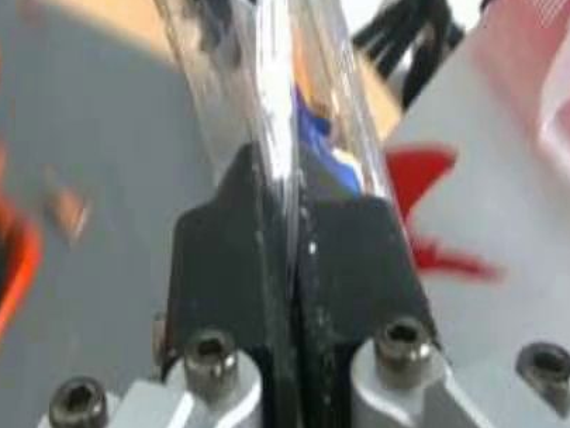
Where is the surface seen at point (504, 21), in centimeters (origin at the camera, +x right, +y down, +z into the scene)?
(15.1, -10.2, 48.9)

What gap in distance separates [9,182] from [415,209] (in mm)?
296

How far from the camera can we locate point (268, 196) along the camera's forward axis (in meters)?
0.130

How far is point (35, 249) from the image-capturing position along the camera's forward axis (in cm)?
27.1

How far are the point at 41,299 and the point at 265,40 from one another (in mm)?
181

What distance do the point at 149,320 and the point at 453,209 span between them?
24.2 cm

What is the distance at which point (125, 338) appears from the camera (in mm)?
302

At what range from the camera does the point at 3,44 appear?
14.35 inches

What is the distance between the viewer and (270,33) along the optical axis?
0.134 metres

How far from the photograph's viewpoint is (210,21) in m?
0.145

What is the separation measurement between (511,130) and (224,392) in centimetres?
39.9

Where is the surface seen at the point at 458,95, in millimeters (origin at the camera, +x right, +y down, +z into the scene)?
(121, -65, 501)

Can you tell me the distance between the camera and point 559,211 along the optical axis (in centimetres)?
42.8

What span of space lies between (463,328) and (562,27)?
159mm

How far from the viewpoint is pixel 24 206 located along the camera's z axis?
0.301 metres

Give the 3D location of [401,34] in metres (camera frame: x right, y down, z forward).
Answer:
(0.272, -0.325, 1.651)

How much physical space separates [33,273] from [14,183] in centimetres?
4.1

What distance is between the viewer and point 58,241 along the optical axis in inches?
12.00
